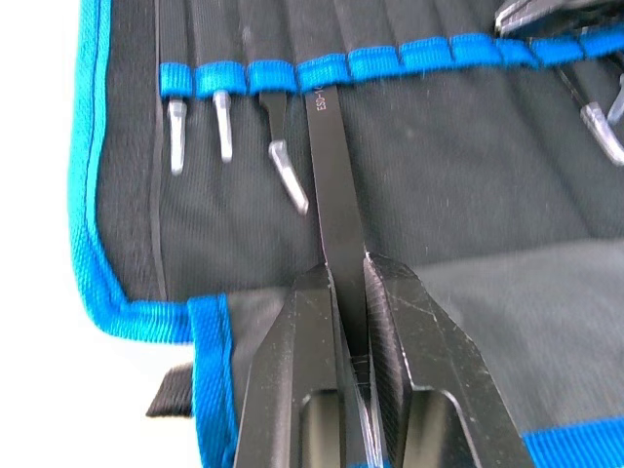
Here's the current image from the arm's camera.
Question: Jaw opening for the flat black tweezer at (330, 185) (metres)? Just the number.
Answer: 0.010

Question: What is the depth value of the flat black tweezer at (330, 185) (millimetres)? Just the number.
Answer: 104

